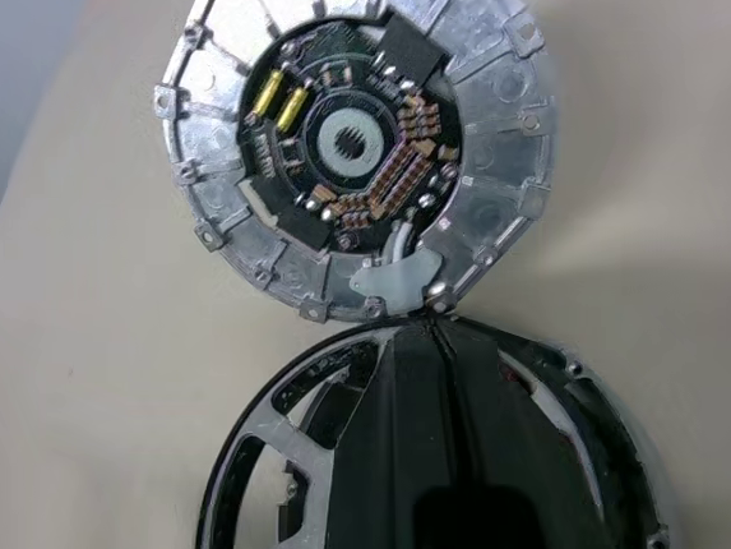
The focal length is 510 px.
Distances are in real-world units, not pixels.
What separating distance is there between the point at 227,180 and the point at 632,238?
0.099 m

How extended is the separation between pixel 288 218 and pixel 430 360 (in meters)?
0.051

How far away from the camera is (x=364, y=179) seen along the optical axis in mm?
110

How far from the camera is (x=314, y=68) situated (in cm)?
10.4

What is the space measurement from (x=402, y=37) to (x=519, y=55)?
0.073 feet

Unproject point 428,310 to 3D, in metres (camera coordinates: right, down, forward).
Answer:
(0.014, 0.008, 0.109)

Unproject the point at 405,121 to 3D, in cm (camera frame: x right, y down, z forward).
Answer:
(0.8, -3.1, 10.4)

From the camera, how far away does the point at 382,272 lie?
0.110 m

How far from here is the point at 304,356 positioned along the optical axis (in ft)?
0.414

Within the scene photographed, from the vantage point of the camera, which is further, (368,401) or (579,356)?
(579,356)

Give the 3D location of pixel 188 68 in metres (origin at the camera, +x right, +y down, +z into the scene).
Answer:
(-0.037, -0.043, 0.107)

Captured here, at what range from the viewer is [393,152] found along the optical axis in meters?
0.107

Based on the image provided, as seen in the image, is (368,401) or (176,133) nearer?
(368,401)

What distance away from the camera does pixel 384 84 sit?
0.102m

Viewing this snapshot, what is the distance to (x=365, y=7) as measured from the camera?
0.312 feet

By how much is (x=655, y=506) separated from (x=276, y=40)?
0.123 meters

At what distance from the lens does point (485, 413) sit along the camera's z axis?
0.066 metres

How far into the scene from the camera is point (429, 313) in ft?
0.358

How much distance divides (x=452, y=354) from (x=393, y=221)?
4.0 centimetres

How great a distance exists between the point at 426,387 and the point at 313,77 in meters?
0.069

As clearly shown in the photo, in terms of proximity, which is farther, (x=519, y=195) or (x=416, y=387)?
(x=519, y=195)
